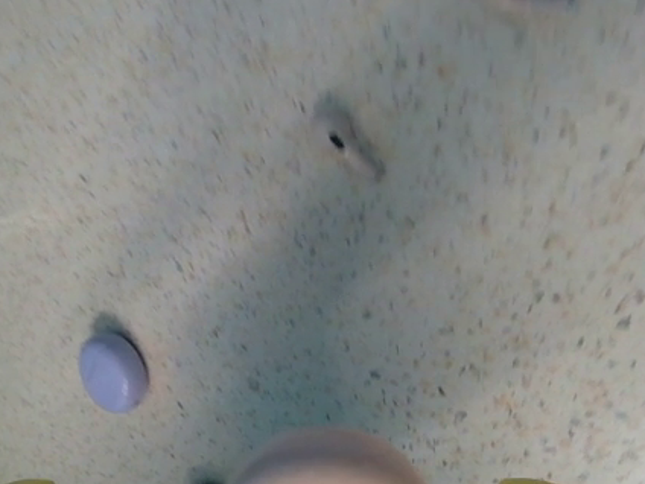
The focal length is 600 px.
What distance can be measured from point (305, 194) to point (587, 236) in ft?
0.36

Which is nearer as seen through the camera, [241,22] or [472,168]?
[472,168]

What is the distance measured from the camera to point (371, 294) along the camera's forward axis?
0.24 meters

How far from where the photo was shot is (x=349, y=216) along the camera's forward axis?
243mm

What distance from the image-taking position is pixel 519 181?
0.670ft

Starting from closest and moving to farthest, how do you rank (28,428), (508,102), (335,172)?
(508,102) < (335,172) < (28,428)

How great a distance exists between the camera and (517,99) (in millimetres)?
199

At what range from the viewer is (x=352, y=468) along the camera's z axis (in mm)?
118

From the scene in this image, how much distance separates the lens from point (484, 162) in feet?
0.69

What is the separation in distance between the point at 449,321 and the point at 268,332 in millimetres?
92

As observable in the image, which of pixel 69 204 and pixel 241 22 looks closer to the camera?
pixel 241 22

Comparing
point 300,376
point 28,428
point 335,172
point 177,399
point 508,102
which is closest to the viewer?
point 508,102

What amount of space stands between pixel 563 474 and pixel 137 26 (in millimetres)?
264

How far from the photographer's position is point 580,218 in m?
0.20

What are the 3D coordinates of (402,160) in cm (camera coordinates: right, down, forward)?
(2.9, -2.9, 22.5)

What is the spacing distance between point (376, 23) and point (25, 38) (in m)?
0.22

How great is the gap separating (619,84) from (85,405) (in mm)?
362

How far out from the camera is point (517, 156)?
0.20m

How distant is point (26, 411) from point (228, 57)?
1.135ft

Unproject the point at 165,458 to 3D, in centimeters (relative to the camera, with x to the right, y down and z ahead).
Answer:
(-9.8, 13.5, 35.4)

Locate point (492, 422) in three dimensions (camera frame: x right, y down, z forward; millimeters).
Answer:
(64, 69, 228)

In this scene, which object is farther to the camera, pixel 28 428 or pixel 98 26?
pixel 28 428

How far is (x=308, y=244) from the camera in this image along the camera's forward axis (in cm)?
25.7
